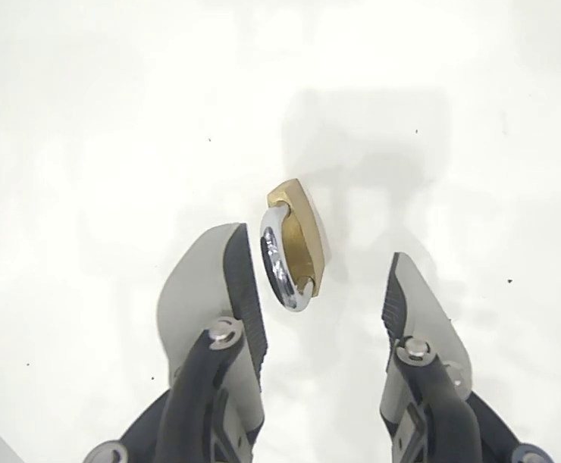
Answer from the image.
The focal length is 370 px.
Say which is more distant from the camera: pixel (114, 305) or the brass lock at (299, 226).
pixel (114, 305)

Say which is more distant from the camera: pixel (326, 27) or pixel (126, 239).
pixel (126, 239)

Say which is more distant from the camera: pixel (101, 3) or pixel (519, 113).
pixel (101, 3)

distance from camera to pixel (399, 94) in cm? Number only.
14.9

